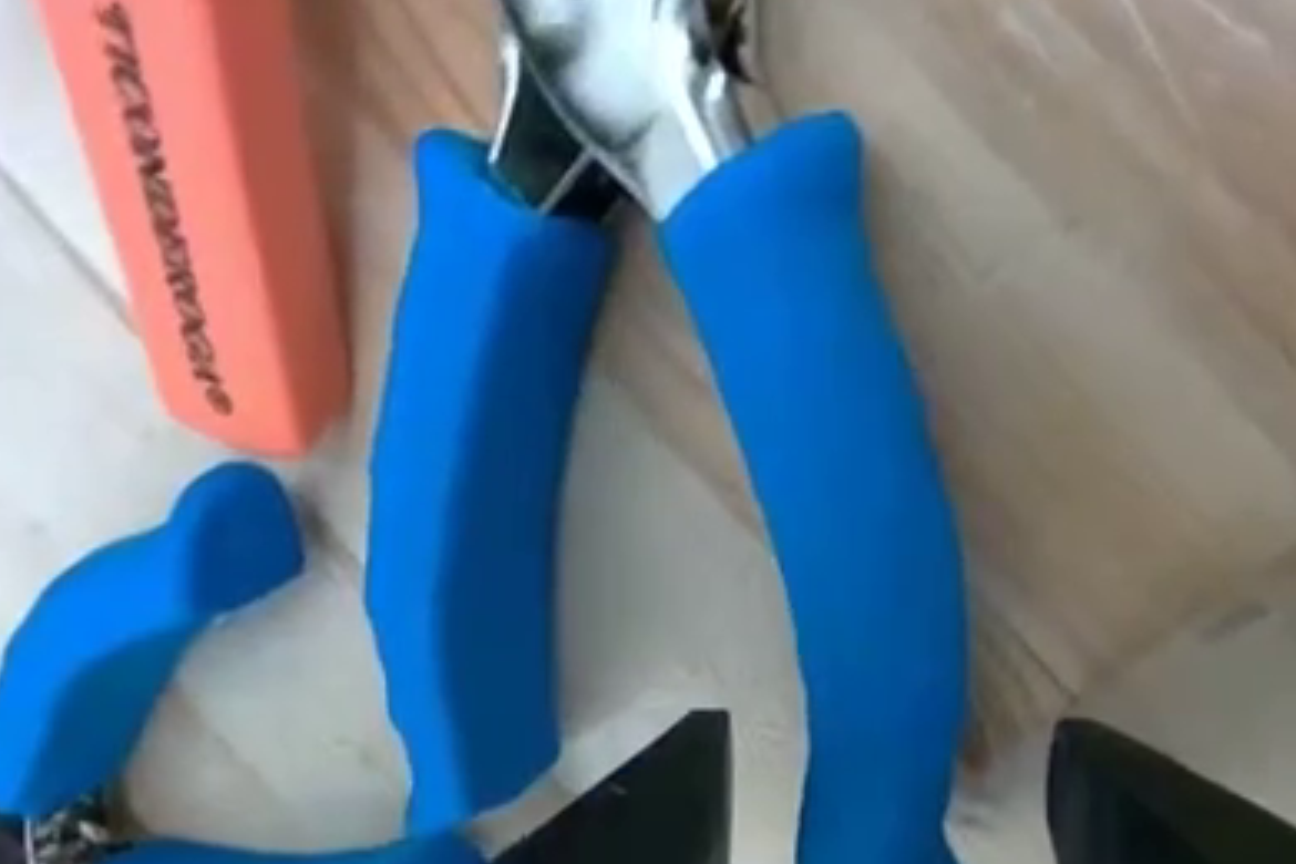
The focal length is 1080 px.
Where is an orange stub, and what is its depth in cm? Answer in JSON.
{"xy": [174, 38], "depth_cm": 9.5}
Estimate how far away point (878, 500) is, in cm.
9.2
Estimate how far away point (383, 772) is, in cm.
13.7
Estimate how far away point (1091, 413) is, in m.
0.092
